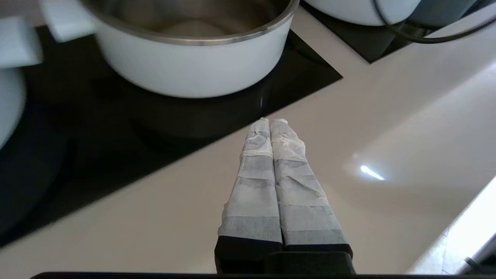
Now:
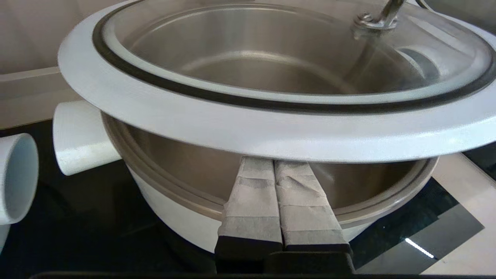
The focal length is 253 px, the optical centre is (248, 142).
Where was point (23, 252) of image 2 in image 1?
[38, 106]
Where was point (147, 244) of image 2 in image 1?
[122, 98]
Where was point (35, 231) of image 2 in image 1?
[42, 96]
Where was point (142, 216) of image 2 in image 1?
[115, 84]
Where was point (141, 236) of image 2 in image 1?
[117, 94]
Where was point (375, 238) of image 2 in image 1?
[273, 88]
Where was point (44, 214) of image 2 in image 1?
[45, 87]
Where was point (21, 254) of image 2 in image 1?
[38, 107]
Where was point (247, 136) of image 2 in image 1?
out of view
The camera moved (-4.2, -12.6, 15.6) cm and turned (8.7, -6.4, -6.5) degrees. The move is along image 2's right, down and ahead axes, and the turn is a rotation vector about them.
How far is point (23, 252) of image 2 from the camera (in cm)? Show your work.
Match in image 1: (38, 106)
Lens distortion: small
With the camera's turn undone = (38, 106) rotated by (-8.7, 6.4, 6.5) degrees = (87, 126)
Shift in y = 126 - 252 = -126 px
Pixels from centre = 126 - 142 = -16 px
Depth = (focal length * move down - pixels from centre * move ahead) / shift = (253 * (-12.6) - (-16) * 15.6) / (-126) = (-3187.8 - (-249.6)) / (-126) = -2938.2 / (-126) = 23.3 cm
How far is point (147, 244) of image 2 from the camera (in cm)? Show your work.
Match in image 1: (122, 98)
Lens distortion: small
With the camera's turn undone = (122, 98) rotated by (-8.7, 6.4, 6.5) degrees = (161, 126)
Shift in y = 126 - 244 = -118 px
Pixels from centre = 126 - 142 = -16 px
Depth = (focal length * move down - pixels from centre * move ahead) / shift = (253 * (-12.6) - (-16) * 15.6) / (-118) = (-3187.8 - (-249.6)) / (-118) = -2938.2 / (-118) = 24.9 cm
